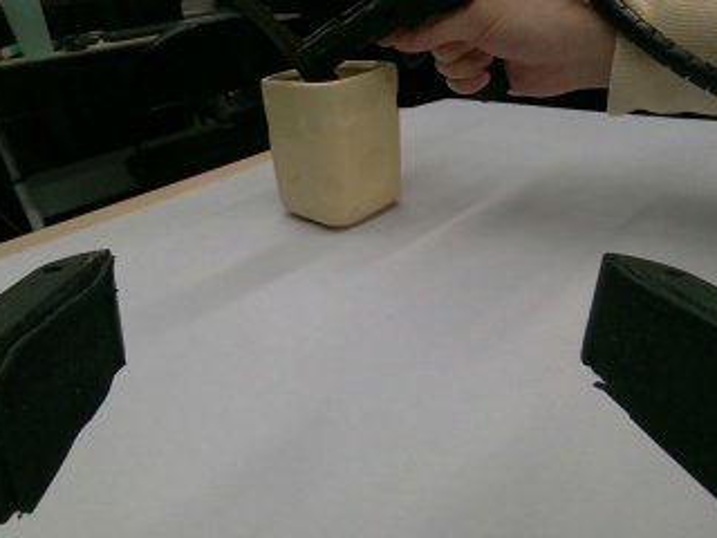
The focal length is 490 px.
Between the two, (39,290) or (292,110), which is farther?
(292,110)

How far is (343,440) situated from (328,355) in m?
0.056

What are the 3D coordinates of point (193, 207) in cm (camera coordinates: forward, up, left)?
(44.9, 5.8, 15.6)

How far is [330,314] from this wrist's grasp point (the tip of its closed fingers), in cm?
17.8

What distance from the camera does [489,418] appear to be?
21.5 cm

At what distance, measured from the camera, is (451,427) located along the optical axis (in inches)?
8.33

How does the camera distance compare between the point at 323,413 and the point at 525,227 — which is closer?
the point at 323,413

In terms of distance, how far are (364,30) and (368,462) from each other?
10.19 inches

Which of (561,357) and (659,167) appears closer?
(561,357)

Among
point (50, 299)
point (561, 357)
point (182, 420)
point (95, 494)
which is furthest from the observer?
point (561, 357)

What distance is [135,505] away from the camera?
18.3 cm

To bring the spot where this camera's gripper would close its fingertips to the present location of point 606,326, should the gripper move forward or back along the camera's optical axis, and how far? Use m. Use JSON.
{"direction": "back", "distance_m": 0.023}

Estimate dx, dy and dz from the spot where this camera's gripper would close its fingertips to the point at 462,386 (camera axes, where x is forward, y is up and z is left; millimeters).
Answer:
(120, -53, -48)

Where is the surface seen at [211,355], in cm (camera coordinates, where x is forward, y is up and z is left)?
(26.0, -4.7, 8.0)

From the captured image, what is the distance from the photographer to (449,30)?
310 millimetres

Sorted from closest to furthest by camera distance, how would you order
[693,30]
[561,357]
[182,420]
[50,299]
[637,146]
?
[50,299] → [182,420] → [561,357] → [693,30] → [637,146]

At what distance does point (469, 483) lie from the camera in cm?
18.8

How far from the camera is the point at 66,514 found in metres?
0.180

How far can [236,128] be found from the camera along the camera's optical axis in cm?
159.9

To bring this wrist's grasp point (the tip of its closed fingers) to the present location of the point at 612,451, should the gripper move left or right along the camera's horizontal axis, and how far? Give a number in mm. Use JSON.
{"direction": "right", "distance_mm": 99}

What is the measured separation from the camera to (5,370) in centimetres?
5.9

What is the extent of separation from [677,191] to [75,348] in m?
0.452

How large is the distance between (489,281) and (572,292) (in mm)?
46

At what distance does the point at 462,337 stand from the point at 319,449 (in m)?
0.101

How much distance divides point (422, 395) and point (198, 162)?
1.345 metres

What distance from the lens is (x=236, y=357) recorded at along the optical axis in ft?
0.846

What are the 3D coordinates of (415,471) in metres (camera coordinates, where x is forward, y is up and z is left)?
(0.193, -0.080, -0.022)
